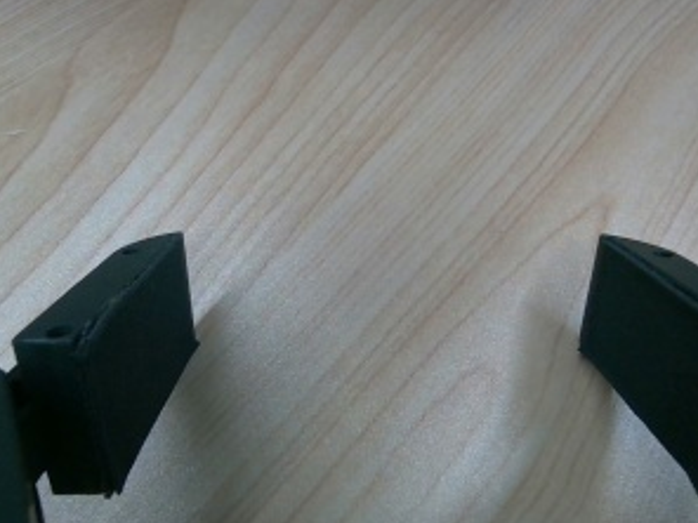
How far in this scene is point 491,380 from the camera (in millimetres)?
99

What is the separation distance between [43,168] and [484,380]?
111 mm

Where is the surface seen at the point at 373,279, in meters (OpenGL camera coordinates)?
(0.005, -0.004, -0.108)

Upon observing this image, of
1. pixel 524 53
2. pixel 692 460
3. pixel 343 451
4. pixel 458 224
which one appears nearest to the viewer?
pixel 692 460

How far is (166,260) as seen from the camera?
82 millimetres

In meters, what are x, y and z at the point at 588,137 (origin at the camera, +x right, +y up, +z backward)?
(0.059, 0.030, -0.125)

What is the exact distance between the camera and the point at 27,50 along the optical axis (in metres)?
0.139

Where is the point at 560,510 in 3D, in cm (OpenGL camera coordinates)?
(3.7, -4.3, -8.9)

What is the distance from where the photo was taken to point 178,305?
8.6 centimetres

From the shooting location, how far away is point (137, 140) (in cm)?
12.5

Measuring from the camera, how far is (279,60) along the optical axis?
137 mm

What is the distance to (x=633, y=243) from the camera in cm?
8.2

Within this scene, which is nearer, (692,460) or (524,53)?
(692,460)

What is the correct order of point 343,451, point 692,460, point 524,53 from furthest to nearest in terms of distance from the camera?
point 524,53 → point 343,451 → point 692,460

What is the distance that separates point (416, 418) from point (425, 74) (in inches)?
3.46

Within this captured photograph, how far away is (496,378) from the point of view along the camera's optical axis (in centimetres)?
9.9

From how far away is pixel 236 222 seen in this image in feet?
0.376

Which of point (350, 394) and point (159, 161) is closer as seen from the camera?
point (350, 394)

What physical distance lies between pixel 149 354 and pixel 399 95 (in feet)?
0.294

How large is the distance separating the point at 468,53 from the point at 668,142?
2.17 inches

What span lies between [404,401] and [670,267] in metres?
0.050

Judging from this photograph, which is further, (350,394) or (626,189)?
(626,189)

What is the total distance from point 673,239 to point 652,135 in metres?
0.029
